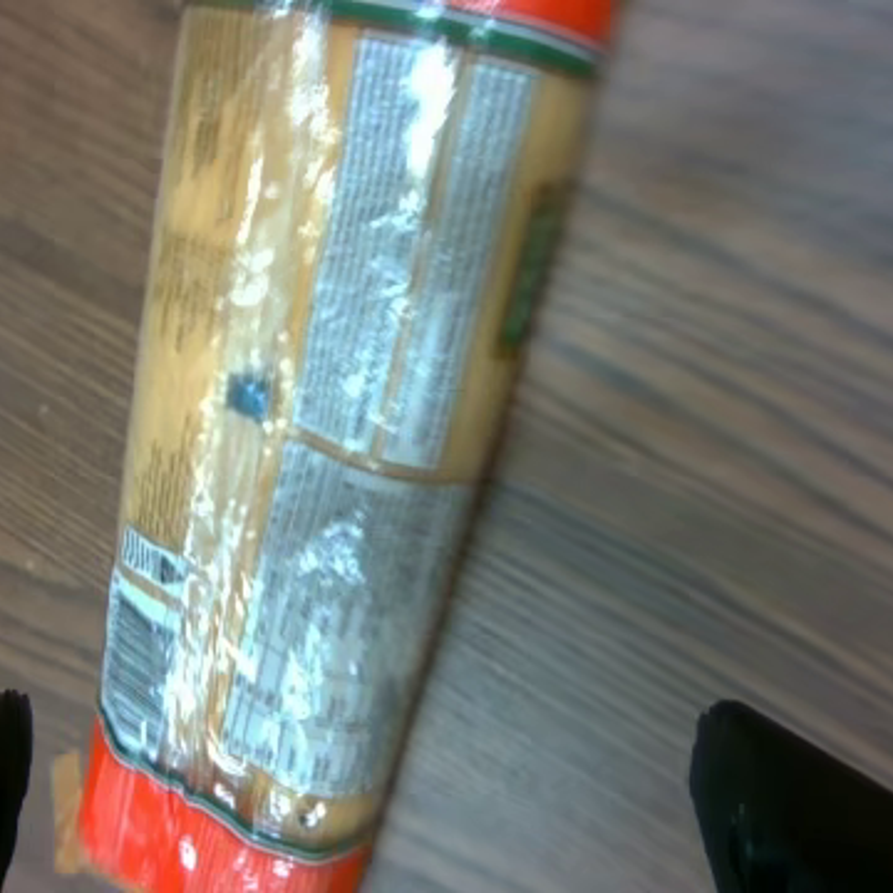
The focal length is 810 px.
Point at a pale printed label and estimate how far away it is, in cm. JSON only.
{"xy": [363, 529], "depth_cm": 16.5}
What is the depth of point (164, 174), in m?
0.170
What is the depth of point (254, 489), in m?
0.173
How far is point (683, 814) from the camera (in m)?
0.188
